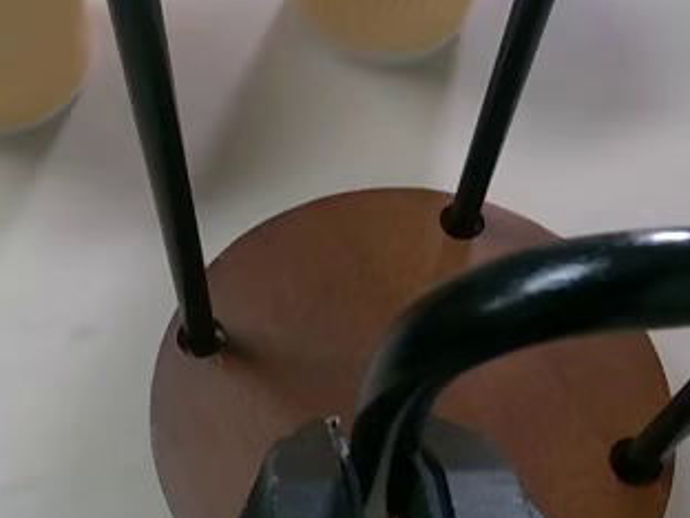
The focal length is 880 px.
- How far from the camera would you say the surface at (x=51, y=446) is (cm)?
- Approx. 19.6 cm
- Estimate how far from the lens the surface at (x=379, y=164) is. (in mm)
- Approx. 245 mm
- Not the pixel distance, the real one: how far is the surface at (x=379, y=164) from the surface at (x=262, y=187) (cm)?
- Approx. 3.3 cm
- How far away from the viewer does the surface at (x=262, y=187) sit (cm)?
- Approx. 23.8 cm
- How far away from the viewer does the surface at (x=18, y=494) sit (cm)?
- Approx. 18.9 cm
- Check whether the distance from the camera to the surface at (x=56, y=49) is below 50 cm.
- Yes
